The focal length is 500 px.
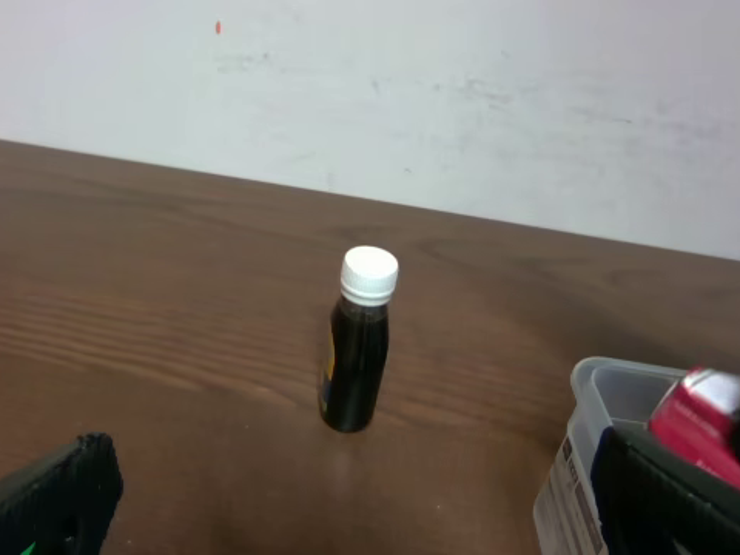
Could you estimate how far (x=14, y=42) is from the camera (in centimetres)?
55.0

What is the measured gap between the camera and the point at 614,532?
0.298ft

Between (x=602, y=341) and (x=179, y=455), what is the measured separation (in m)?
0.350

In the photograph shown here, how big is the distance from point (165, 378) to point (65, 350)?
74 mm

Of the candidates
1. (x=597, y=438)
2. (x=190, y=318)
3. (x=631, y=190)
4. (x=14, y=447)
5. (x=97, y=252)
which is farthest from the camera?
(x=631, y=190)

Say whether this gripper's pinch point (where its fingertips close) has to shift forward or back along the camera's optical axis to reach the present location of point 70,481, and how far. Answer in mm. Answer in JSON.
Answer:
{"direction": "back", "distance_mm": 17}

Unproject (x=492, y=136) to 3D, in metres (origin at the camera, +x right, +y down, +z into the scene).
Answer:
(0.138, -0.159, 0.573)

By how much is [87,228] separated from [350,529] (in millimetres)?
377

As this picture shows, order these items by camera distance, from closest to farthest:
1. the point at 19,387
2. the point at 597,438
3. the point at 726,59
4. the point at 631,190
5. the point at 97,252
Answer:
the point at 597,438, the point at 19,387, the point at 97,252, the point at 726,59, the point at 631,190

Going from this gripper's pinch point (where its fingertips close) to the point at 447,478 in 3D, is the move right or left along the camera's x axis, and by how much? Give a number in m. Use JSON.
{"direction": "right", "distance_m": 0.051}

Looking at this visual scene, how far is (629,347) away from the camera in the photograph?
43.9cm

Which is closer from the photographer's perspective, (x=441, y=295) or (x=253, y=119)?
(x=441, y=295)

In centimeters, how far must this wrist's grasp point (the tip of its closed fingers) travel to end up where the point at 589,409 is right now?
15.5

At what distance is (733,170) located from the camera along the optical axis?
0.577m

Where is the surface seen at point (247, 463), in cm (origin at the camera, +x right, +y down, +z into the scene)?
(-6.9, 10.5, 27.8)

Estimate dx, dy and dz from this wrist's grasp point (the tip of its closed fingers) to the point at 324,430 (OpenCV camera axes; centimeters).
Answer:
(-2.3, 6.1, 21.3)

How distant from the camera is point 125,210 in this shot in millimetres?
505

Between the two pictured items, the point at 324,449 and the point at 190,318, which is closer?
the point at 324,449

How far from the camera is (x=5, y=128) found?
0.603m

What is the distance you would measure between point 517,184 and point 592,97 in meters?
0.118

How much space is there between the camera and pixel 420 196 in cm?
61.5

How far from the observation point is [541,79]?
1.767 ft

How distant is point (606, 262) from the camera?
1.888 ft

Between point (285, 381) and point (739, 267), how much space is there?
0.581 metres

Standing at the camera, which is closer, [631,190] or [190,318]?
[190,318]

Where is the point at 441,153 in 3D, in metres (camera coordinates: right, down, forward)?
(0.082, -0.144, 0.586)

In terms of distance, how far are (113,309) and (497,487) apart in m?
0.298
